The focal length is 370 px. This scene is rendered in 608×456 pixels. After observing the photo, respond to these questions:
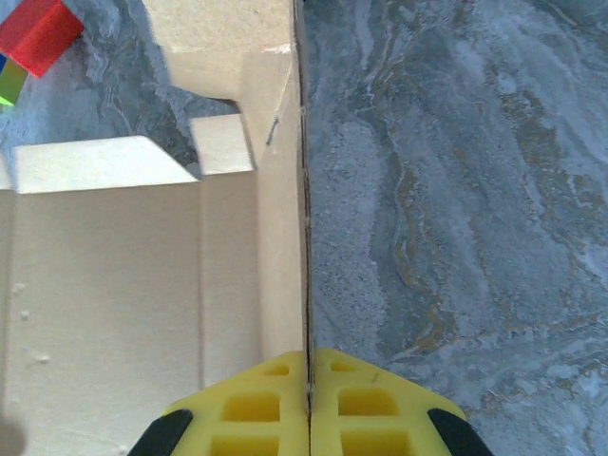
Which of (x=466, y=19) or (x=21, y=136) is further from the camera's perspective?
(x=21, y=136)

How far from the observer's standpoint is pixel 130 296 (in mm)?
246

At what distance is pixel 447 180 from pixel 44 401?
30.6cm

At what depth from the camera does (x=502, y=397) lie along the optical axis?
8.68 inches

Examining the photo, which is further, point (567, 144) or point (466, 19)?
point (466, 19)

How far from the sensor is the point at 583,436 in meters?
0.21

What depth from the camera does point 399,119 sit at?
268mm

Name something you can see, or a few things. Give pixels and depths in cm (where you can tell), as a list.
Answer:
- box floor (114, 304): 24.6 cm
- upright box wall (280, 190)

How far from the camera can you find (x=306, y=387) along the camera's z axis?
7.1 centimetres

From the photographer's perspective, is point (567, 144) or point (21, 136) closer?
point (567, 144)

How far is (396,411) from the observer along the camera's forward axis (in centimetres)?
6.4

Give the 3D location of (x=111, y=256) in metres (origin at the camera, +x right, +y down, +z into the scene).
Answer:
(-0.132, 0.019, 0.251)

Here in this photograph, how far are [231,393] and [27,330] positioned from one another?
0.824 feet

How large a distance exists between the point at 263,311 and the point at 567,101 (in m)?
0.25

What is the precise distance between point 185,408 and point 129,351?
20.4 cm

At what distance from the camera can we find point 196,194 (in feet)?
0.84

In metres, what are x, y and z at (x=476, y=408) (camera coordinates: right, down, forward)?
(0.103, 0.108, 0.221)

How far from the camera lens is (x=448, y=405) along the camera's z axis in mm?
65
